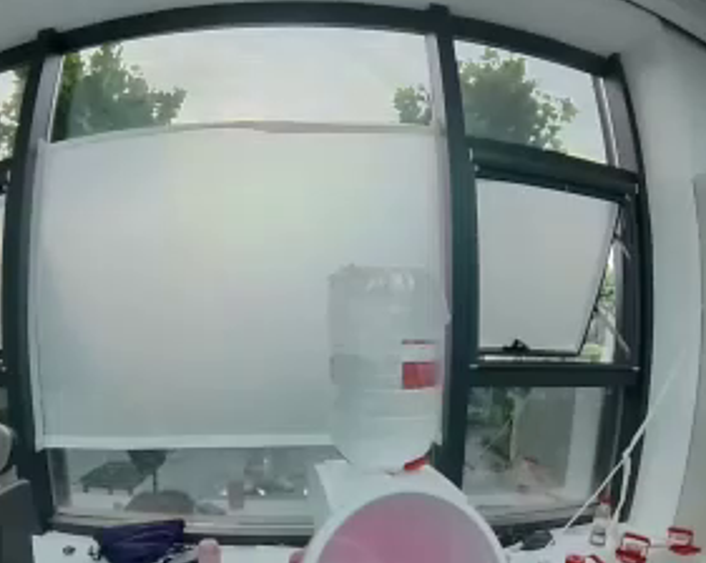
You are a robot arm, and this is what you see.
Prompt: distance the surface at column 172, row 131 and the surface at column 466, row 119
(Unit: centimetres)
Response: About 117.5 centimetres.

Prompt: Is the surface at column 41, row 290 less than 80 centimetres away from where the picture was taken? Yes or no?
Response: No.

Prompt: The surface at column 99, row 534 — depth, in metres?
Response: About 0.964 metres.

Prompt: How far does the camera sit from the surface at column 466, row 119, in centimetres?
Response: About 162.0 centimetres.

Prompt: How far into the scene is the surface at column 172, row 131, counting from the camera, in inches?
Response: About 54.5 inches.

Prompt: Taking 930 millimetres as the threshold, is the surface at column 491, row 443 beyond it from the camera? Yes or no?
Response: Yes.

